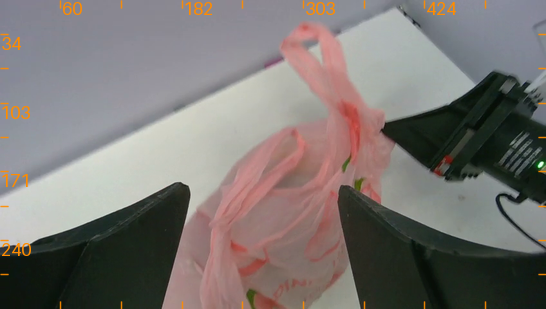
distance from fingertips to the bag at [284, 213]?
11.7cm.

